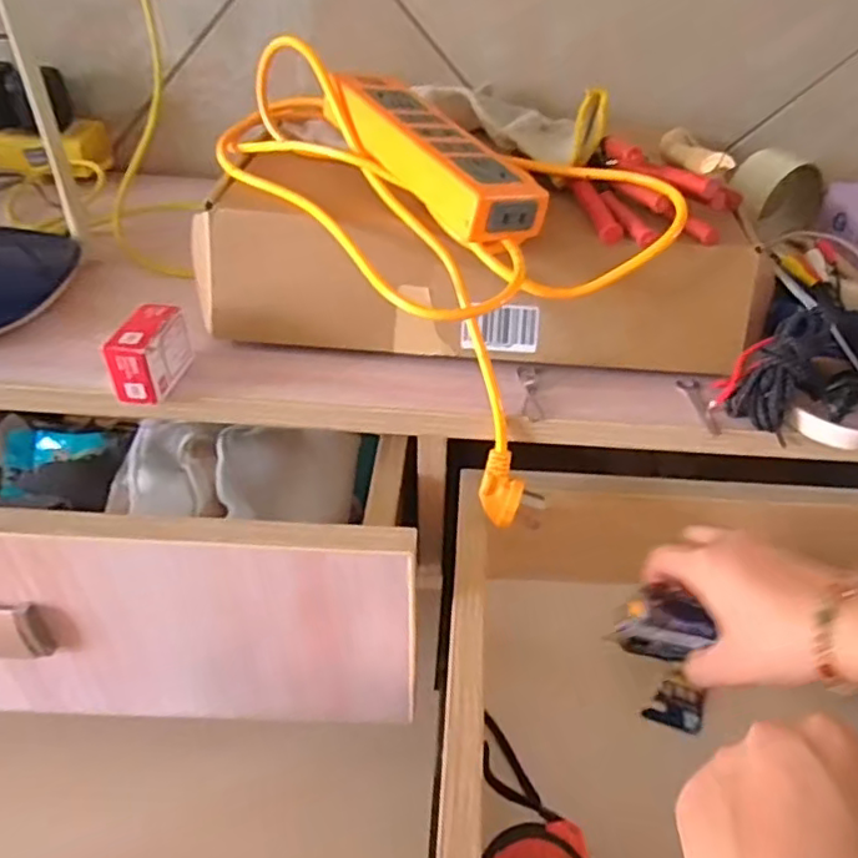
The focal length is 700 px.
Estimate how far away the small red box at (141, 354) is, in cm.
41.7
